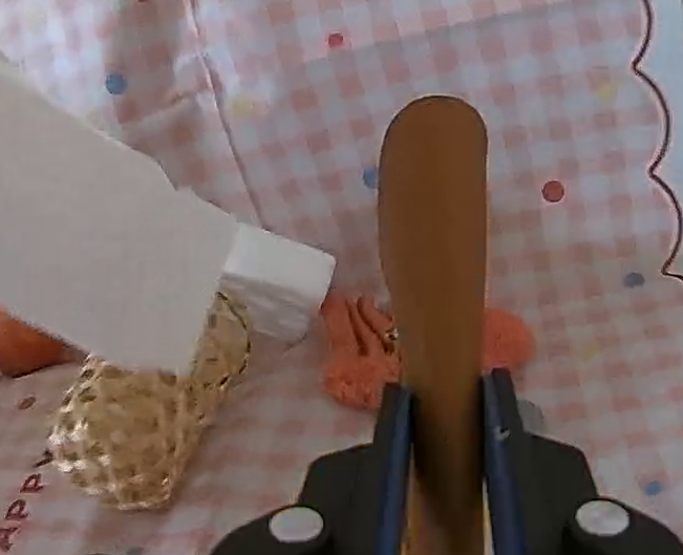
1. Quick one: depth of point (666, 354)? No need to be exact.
The camera is 33 centimetres from point (666, 354).
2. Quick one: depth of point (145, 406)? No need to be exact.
The camera is 29 centimetres from point (145, 406).
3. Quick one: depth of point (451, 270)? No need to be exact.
The camera is 12 centimetres from point (451, 270).
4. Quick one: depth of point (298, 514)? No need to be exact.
The camera is 8 centimetres from point (298, 514).
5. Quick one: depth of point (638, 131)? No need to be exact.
The camera is 37 centimetres from point (638, 131).
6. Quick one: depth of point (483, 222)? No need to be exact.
The camera is 13 centimetres from point (483, 222).
